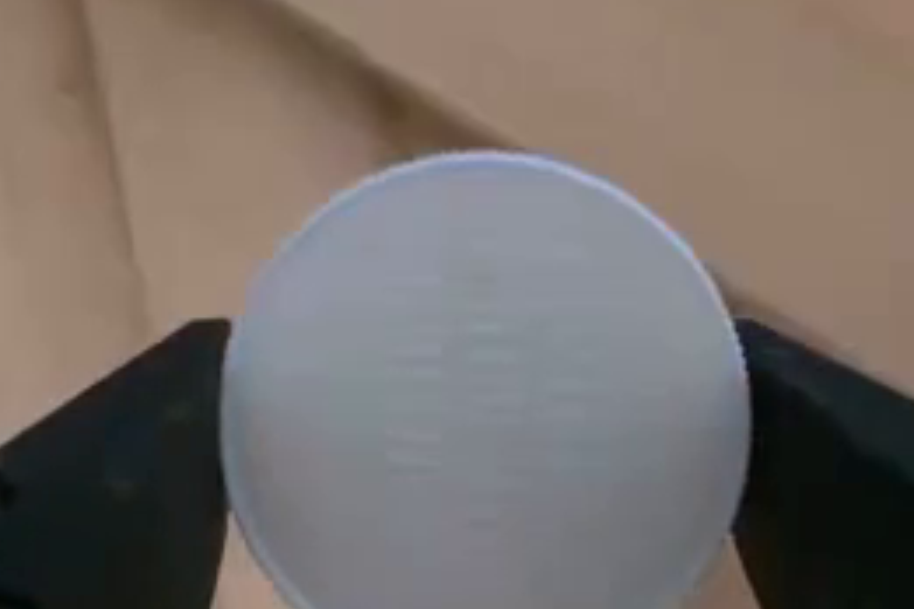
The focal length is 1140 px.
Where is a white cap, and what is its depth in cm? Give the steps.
Pixel: (481, 376)
Edge pixels: (225, 420), (747, 420)
Size in the image = 747 − 225 = 522 px
Physical size ≈ 4.4 cm
Depth = focal length × physical size / size in the image = 1140 × 4.4 / 522 = 9.6 cm
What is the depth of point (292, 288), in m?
0.095
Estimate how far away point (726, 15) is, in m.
0.262
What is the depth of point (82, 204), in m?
0.317
